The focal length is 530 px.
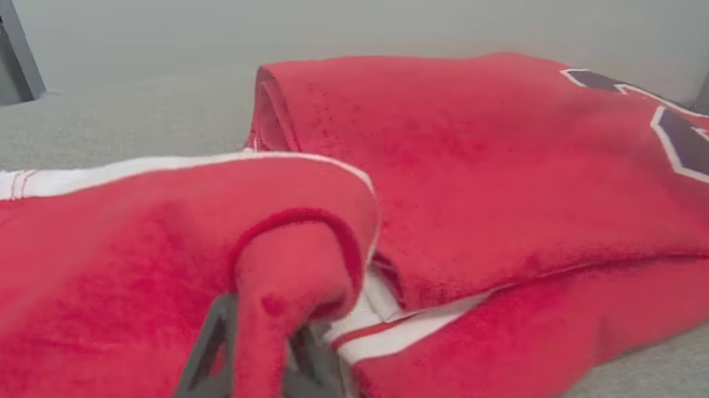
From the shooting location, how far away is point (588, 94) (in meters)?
0.254

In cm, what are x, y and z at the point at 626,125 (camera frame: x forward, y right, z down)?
(24.3, 10.7, -2.8)

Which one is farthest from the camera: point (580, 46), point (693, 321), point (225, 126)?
point (580, 46)

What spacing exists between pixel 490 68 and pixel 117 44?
0.492 metres

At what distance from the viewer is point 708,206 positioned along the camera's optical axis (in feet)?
0.740

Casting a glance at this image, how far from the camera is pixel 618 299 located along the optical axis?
193 mm

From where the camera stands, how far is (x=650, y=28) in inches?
32.11

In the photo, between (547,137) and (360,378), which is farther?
(547,137)

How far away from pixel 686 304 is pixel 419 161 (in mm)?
105

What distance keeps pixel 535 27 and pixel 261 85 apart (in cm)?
60.9

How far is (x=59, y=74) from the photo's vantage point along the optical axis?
59.5 cm

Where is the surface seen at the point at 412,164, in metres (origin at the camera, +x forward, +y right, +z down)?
(0.230, 0.022, -0.014)

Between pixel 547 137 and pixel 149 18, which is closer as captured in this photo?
pixel 547 137

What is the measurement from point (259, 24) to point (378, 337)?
545 mm

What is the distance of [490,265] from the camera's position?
18.4 cm

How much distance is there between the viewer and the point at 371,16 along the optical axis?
26.75 inches

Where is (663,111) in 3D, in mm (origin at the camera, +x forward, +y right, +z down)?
(247, 123, -34)

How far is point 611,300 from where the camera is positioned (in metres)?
0.192

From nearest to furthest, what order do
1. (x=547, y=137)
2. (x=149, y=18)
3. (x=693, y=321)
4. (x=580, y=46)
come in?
(x=693, y=321), (x=547, y=137), (x=149, y=18), (x=580, y=46)

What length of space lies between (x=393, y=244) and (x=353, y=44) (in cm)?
54.7

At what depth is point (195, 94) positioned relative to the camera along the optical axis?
32.9 centimetres

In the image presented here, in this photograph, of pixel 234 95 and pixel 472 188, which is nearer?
pixel 472 188

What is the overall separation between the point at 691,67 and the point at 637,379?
0.837m
